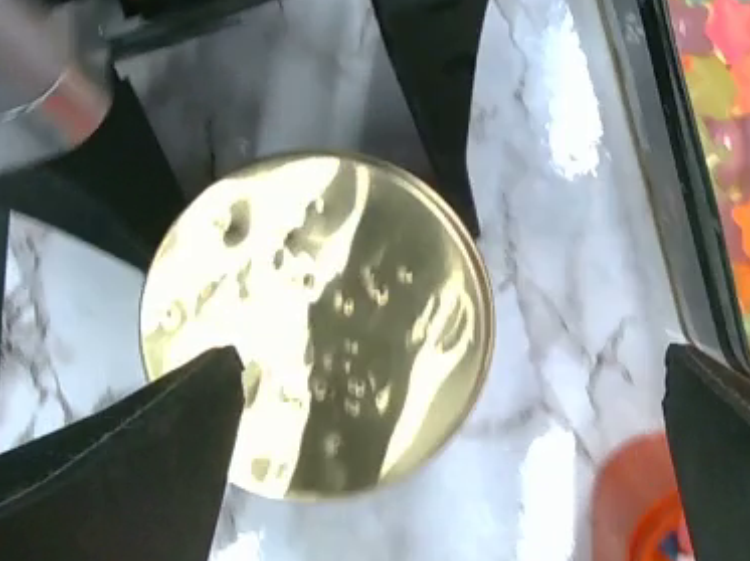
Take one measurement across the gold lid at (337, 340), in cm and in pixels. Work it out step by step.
Physical span ≈ 8.1 cm
Opposite edges: (213, 183), (430, 458)
Apparent span = √((430 − 213)² + (458 − 183)²) = 350 px
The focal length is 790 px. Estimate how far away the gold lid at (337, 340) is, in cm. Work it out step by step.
Distance from the camera = focal length × physical span / apparent span = 790 × 8.1 / 350 = 18.3 cm
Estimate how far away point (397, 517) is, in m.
0.25
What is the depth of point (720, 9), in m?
0.24
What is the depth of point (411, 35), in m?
0.15
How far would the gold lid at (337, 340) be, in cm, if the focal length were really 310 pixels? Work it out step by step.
Distance from the camera = focal length × physical span / apparent span = 310 × 8.1 / 350 = 7.2 cm
